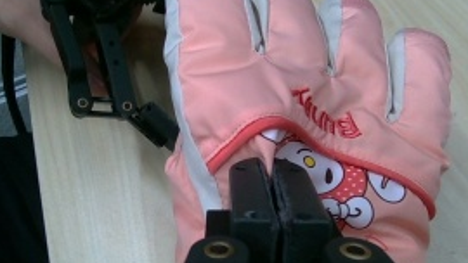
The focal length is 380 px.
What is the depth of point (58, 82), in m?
0.279
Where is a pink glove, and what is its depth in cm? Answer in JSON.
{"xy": [292, 89], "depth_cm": 11.9}
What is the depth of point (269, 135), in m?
0.110
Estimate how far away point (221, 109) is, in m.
0.113
